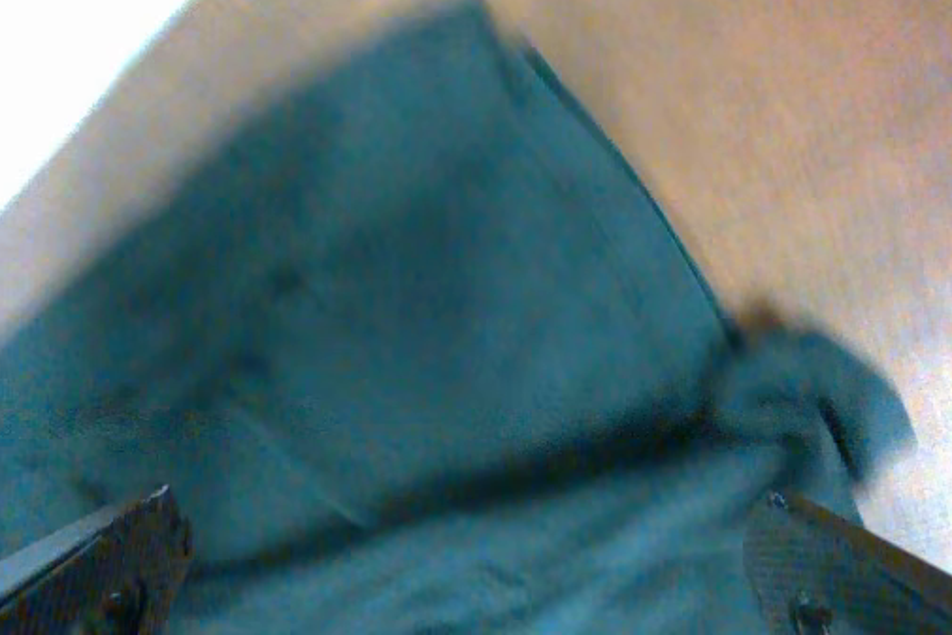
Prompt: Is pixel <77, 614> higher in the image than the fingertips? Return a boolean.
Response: False.

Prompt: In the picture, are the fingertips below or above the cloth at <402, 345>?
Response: The fingertips appear below the cloth at <402, 345> in the picture.

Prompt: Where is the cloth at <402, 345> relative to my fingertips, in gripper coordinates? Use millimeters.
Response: Go 30 millimeters to the left, 67 millimeters down and 174 millimeters forward.

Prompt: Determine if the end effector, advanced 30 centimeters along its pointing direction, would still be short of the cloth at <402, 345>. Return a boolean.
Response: false

